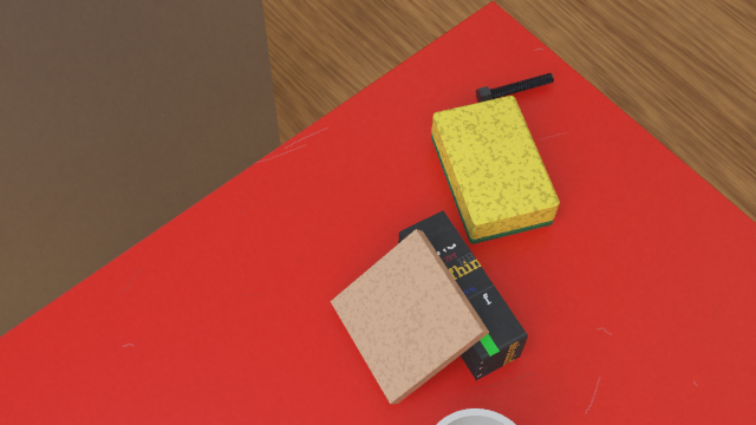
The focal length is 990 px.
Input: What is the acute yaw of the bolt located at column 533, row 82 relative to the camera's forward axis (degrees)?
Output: around 69 deg
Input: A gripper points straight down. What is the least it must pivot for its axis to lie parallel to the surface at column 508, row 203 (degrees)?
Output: around 90 deg
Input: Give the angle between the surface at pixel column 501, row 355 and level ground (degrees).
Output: around 89 deg
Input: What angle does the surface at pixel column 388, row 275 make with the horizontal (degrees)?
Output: around 35 deg
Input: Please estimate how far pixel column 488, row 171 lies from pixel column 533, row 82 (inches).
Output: around 3.9 in
